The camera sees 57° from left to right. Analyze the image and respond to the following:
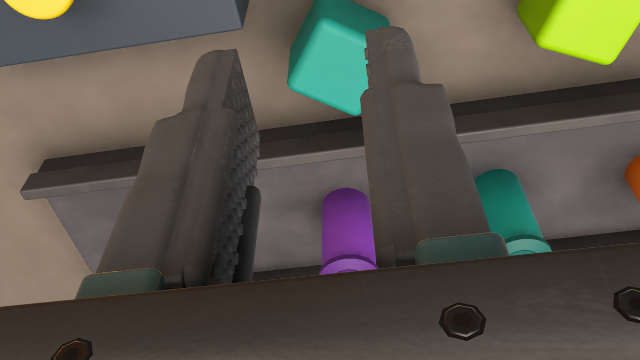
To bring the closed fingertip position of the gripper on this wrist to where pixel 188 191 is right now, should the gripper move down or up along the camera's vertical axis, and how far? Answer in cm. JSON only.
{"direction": "down", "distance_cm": 2.6}

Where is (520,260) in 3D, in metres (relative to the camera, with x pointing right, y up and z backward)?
(0.023, -0.009, -0.066)

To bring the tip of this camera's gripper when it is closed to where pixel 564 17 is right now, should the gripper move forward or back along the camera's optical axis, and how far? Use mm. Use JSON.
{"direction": "forward", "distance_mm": 193}

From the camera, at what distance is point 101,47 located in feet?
1.189

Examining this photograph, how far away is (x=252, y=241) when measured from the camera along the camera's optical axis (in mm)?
125

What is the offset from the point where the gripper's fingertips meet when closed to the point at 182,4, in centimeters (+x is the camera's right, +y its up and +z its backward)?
(-7.8, 8.0, -19.3)

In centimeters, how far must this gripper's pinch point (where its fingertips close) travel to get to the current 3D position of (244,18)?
22.9

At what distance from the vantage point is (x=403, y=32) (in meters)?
0.137

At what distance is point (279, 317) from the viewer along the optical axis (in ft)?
0.214

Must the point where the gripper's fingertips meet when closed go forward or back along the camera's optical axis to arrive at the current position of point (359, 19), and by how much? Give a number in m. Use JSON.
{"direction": "forward", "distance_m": 0.219}

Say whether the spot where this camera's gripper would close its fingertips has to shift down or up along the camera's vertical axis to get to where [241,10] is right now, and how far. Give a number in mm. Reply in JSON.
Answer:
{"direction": "up", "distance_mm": 80}

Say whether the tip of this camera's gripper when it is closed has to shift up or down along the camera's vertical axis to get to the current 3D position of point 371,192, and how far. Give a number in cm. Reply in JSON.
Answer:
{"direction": "down", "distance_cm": 2.6}

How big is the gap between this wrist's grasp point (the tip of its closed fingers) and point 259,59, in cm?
28.2

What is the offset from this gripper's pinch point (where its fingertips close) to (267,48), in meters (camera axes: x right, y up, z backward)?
(-0.035, 0.070, -0.266)

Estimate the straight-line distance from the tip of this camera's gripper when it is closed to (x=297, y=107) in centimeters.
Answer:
29.9

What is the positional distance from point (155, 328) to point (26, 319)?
0.68 inches

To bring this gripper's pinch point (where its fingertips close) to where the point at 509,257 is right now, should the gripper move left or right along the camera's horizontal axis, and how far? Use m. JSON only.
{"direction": "right", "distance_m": 0.025}

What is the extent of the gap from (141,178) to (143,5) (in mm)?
269

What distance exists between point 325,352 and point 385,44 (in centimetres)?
8.8

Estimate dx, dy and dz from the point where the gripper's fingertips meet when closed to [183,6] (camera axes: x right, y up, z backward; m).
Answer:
(-0.078, 0.079, -0.194)
